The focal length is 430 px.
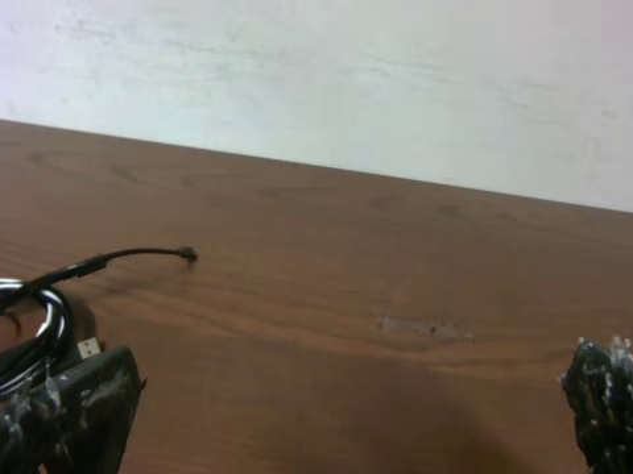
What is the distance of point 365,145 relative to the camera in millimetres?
599

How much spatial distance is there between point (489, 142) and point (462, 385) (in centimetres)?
37.8

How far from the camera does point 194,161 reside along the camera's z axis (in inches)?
23.63

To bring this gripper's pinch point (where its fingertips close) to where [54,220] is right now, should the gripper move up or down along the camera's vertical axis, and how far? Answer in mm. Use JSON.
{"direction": "up", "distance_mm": 51}

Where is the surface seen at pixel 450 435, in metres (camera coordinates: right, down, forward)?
(0.086, 0.127, 0.268)

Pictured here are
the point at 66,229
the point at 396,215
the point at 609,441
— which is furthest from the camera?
the point at 396,215

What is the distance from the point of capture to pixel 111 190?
0.512 meters

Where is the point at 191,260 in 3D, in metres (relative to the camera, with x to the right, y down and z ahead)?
(-0.116, 0.021, 0.408)

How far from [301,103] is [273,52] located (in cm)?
7.3

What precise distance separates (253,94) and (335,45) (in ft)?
0.425

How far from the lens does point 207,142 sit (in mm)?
637

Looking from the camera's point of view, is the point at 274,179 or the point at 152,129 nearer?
the point at 274,179

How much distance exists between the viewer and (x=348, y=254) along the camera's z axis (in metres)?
0.431

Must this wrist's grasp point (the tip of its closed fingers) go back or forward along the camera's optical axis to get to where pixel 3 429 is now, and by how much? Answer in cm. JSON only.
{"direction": "back", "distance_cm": 2.8}

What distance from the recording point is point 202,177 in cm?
55.8

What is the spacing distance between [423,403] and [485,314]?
0.121 meters

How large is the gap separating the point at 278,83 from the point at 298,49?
0.052 meters

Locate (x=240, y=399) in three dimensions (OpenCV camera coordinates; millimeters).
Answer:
(-49, 106, 283)

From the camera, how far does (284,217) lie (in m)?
0.484

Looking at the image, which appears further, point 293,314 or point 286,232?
point 286,232

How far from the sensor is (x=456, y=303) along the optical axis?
0.377m

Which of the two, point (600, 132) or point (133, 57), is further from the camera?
point (133, 57)

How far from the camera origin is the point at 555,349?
1.104ft

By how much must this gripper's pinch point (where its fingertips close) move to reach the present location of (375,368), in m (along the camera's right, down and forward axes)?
(0.037, 0.062, 0.216)

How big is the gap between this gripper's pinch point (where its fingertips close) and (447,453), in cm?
20.4

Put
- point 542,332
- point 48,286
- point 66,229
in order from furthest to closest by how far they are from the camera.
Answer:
point 66,229, point 542,332, point 48,286

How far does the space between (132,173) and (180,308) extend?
0.273 metres
